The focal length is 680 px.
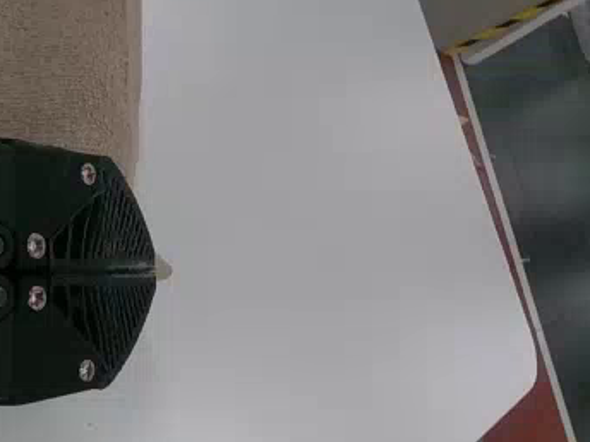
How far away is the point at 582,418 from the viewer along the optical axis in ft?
10.101

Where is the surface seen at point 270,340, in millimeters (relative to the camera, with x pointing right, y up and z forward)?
(-11, -54, 307)

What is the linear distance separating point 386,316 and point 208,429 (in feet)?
0.509

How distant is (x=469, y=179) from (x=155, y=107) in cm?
32.4

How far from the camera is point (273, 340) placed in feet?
1.013

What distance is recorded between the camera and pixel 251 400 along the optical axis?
28.4 centimetres

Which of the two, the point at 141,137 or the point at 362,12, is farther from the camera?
the point at 362,12

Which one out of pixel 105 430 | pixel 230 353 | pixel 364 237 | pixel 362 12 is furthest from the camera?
pixel 362 12

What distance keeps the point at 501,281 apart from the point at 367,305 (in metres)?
0.205

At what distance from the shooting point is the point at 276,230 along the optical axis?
1.105 feet

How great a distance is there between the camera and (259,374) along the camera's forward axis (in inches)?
11.57

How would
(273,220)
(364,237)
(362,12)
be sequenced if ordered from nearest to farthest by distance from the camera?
(273,220) → (364,237) → (362,12)

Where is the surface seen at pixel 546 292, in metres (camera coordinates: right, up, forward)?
(1.242, -0.351, 3.213)

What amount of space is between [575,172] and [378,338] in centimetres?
453.0

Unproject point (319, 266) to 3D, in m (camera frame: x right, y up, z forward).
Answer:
(0.014, -0.024, 0.355)

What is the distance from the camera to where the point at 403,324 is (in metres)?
0.398

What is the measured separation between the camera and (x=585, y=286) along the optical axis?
3809 mm

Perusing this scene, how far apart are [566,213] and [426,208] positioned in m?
3.847

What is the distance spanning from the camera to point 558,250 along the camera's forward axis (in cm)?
357.9

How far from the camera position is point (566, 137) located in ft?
15.049

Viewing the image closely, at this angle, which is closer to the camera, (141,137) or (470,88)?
(141,137)

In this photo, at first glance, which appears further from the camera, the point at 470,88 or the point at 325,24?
the point at 470,88

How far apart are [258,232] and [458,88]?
9.610ft
